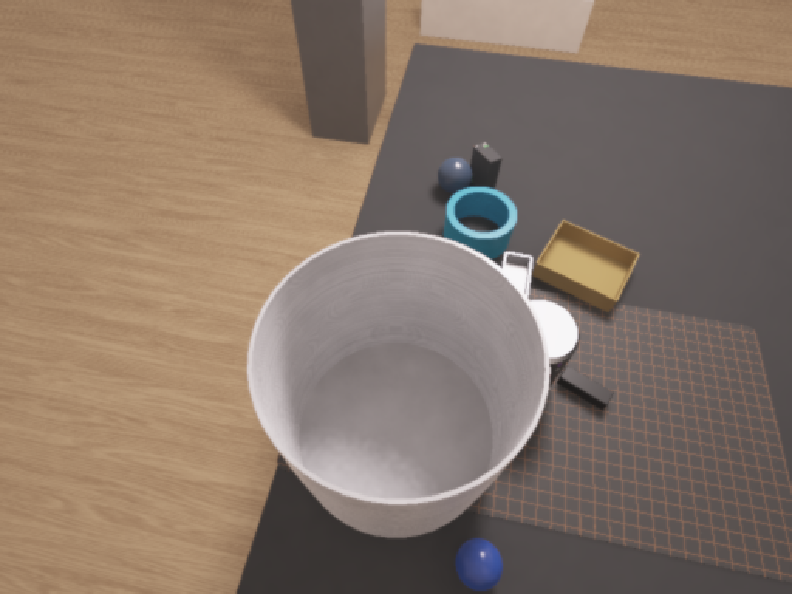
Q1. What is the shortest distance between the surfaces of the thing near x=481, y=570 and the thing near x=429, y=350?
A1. 0.02 m.

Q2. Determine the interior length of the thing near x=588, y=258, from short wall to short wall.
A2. 0.11 m.

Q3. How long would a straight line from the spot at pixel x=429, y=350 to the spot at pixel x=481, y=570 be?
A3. 0.24 m.

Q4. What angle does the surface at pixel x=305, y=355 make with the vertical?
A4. 2 deg.

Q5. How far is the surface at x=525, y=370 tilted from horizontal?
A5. 89 deg.

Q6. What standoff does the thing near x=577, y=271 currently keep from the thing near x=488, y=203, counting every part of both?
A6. 0.05 m.

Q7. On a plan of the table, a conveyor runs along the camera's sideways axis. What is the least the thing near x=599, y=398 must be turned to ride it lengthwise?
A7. 36 deg.

